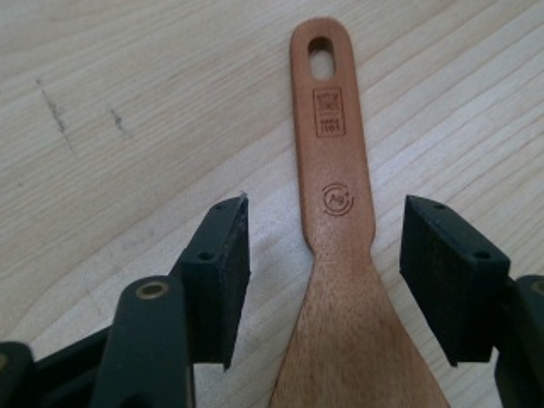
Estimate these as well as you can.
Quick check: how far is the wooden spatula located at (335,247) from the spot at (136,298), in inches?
2.8 in.
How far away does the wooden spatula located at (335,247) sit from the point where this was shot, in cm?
12.3 cm.
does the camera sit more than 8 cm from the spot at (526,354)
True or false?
False.
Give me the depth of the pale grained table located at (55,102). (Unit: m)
0.158 m.
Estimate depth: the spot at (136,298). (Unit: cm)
6.8 cm.
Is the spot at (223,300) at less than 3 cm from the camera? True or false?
False.
